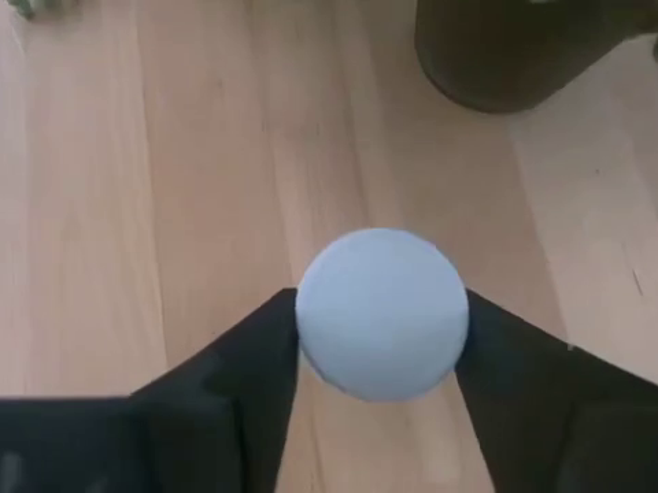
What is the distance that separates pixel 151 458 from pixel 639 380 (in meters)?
0.065

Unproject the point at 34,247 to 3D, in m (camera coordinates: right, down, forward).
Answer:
(-0.107, 0.000, 0.161)

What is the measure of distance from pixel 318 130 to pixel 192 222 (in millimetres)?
59

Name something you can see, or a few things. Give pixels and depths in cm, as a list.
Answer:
- white cap [381,314]: 9.0 cm

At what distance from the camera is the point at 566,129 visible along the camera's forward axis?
0.173 m

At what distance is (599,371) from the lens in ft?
0.219

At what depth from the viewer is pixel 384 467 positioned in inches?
5.80

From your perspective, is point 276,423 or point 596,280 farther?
point 596,280

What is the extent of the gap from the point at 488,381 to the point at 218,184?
0.393 ft

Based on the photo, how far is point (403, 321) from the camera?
9.0cm

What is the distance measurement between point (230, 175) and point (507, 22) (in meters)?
0.104

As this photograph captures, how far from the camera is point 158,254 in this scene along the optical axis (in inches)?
6.33

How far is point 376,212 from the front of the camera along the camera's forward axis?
0.542 feet

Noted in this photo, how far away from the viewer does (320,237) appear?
163 mm

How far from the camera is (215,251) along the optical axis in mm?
161

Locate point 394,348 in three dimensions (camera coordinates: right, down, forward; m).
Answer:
(0.013, 0.020, 0.089)

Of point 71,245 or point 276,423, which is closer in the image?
point 276,423

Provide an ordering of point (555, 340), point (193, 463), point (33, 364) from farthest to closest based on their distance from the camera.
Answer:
point (33, 364)
point (555, 340)
point (193, 463)
